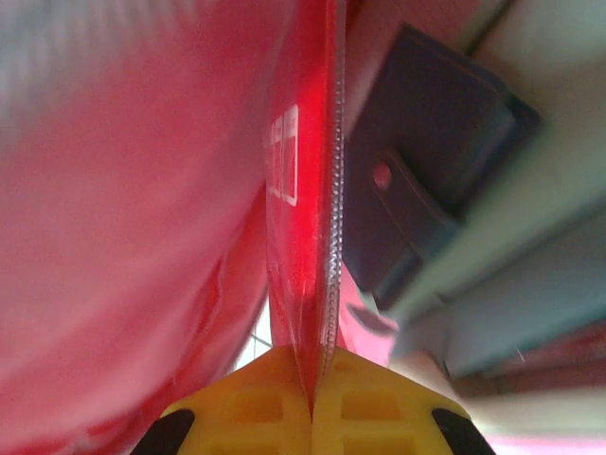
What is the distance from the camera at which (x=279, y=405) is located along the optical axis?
0.067 m

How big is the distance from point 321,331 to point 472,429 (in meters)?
0.029

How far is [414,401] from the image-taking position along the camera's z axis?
6.5cm

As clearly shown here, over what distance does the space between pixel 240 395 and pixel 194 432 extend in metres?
0.013

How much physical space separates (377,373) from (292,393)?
0.060 feet

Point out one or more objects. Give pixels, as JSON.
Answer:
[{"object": "red plastic packet", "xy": [303, 190]}, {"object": "red stud", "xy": [382, 175]}]

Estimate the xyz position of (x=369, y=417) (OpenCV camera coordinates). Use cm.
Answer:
(1.3, 3.5, 7.0)

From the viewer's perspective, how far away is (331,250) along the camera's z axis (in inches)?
2.75

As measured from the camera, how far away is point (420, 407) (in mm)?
63

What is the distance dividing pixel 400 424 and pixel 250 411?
0.090 ft

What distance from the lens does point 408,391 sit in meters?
0.068

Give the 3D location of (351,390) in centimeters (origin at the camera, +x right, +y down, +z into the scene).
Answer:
(0.9, 3.0, 7.0)

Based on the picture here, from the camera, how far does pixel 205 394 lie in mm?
69

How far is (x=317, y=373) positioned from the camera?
2.73 inches

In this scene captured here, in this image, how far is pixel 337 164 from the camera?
0.070 m
